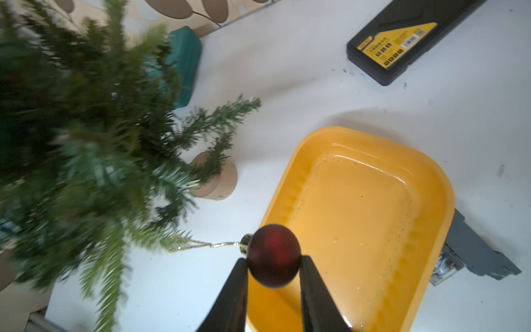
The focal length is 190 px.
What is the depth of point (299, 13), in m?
0.385
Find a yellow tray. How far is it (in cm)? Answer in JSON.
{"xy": [364, 202], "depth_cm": 25.1}
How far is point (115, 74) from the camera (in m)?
0.139
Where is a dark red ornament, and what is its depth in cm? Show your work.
Pixel: (273, 250)
Edges: (247, 256), (301, 256)
Apparent size = 301 - 247 = 54 px
Real size ≈ 2.7 cm
Depth = focal length · real size / apparent size = 190 · 2.7 / 54 = 9.5 cm
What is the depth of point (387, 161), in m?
0.235
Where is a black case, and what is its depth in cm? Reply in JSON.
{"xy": [404, 13], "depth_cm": 26.2}
